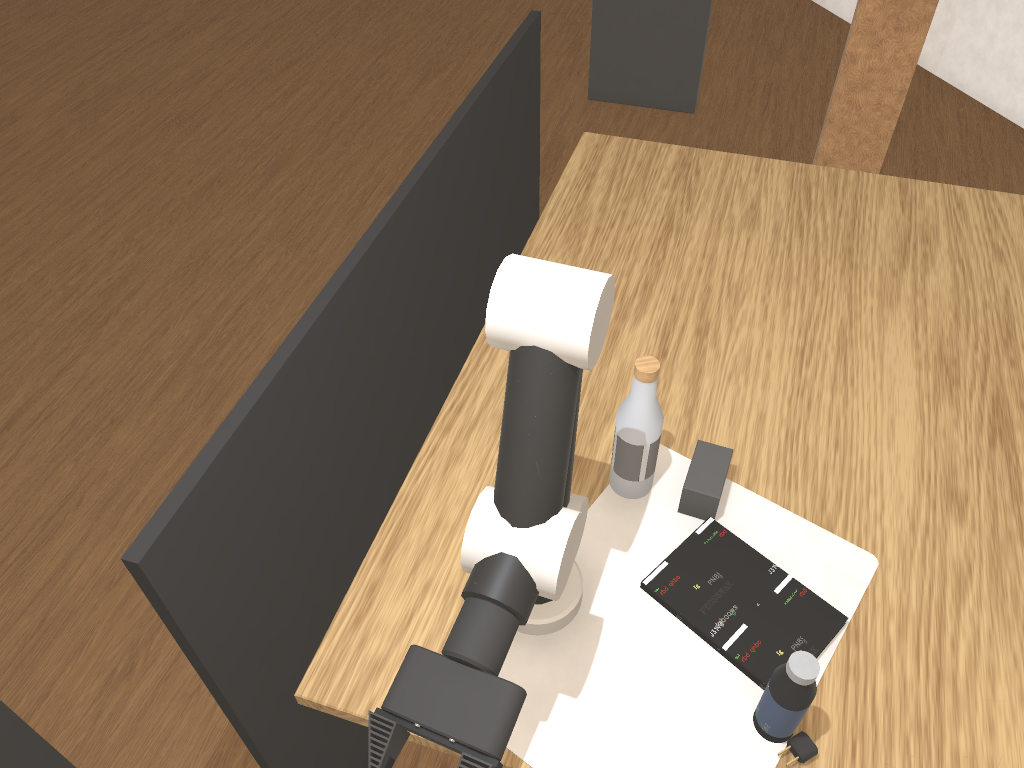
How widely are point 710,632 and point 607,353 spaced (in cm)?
50.2

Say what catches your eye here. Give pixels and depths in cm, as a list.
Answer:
- block [705, 480]: 107.6 cm
- plug [801, 748]: 87.7 cm

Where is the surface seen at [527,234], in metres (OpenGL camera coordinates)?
(0.037, 0.357, -1.960)

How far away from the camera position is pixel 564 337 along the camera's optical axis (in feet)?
2.275

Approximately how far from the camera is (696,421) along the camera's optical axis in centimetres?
122.6

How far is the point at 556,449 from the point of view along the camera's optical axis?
0.736 metres

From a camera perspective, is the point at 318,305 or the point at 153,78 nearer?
the point at 318,305

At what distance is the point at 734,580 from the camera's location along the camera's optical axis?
3.352 feet

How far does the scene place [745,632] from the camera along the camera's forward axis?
0.973 m

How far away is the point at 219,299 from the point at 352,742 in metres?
1.692

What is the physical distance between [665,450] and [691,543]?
167mm

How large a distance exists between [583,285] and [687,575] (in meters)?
0.492

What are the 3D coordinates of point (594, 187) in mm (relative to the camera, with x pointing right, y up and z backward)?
(168, 400, -1667)

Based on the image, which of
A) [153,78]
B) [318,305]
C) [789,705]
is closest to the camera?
[789,705]

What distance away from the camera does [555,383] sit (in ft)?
2.356

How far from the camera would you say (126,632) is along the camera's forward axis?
190.8 centimetres

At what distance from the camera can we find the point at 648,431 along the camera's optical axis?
1027 mm

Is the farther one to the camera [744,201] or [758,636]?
[744,201]
